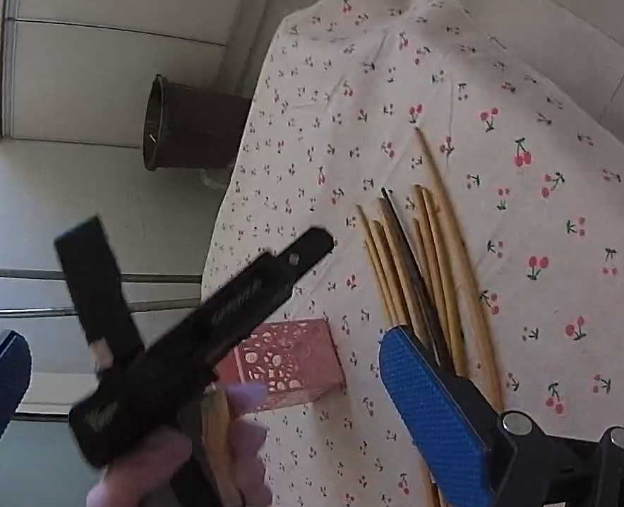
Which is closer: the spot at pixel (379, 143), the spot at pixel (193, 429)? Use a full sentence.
Of the two, the spot at pixel (379, 143) and the spot at pixel (193, 429), the one nearest the camera is the spot at pixel (193, 429).
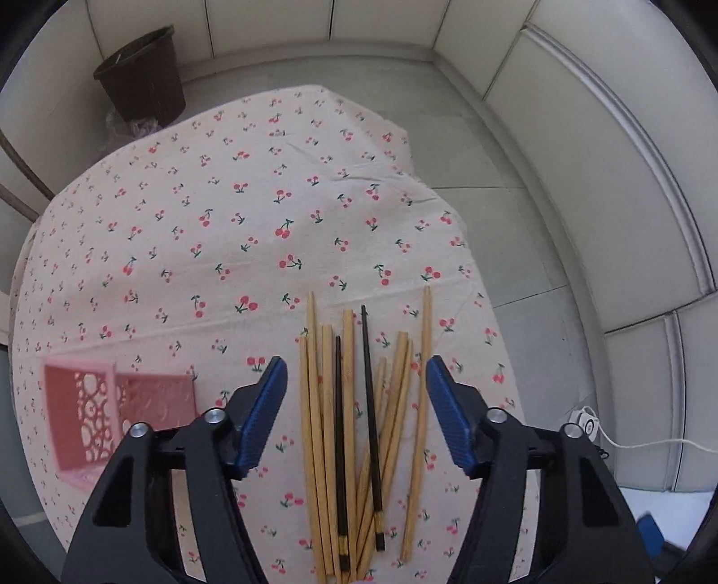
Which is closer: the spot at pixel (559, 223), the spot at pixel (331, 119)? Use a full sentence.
Of the two, the spot at pixel (559, 223) and the spot at pixel (331, 119), the one nearest the camera is the spot at pixel (331, 119).
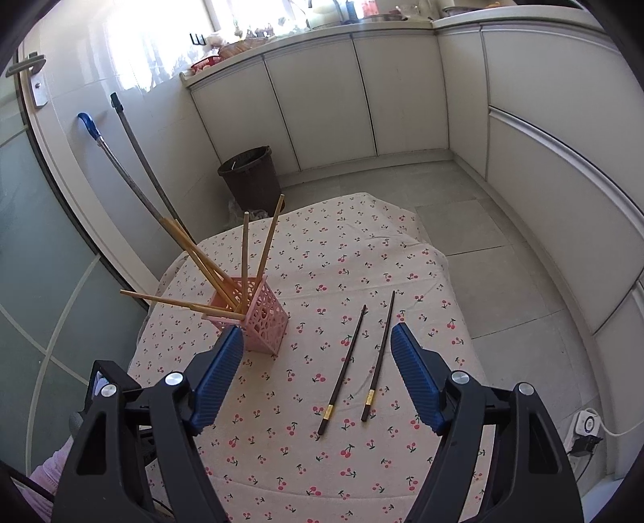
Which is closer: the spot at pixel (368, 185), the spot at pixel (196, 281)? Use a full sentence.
Of the two, the spot at pixel (368, 185) and the spot at pixel (196, 281), the one nearest the camera is the spot at pixel (196, 281).
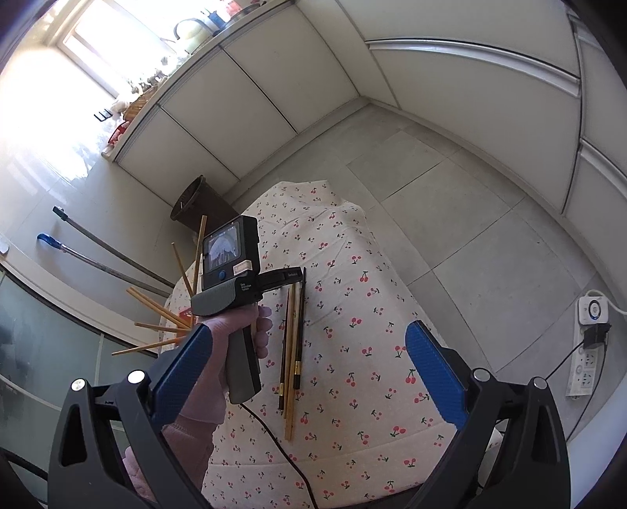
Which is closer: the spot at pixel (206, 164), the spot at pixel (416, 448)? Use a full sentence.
Of the two, the spot at pixel (206, 164) and the spot at pixel (416, 448), the one nearest the camera is the spot at pixel (416, 448).
